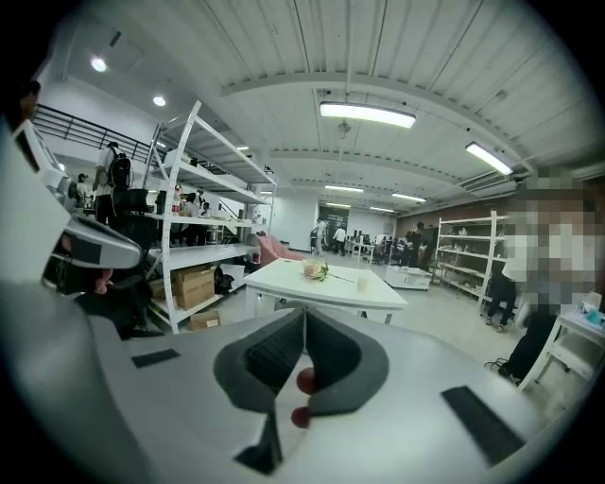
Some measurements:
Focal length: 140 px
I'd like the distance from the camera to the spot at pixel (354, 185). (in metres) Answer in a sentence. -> The camera sees the spot at pixel (354, 185) at a depth of 4.77 meters.
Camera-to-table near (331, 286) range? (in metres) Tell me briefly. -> The table near (331, 286) sits 0.74 meters from the camera.
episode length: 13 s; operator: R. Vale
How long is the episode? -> 13 seconds
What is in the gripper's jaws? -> a pale strip with red round spots
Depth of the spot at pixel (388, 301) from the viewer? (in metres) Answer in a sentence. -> Seen from the camera, the spot at pixel (388, 301) lies at a depth of 0.59 meters.
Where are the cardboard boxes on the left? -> They are on and beside the bottom of the white shelving unit.
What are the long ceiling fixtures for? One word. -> Lighting
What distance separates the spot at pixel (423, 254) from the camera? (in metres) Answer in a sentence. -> The photo places the spot at pixel (423, 254) at a depth of 3.53 meters.
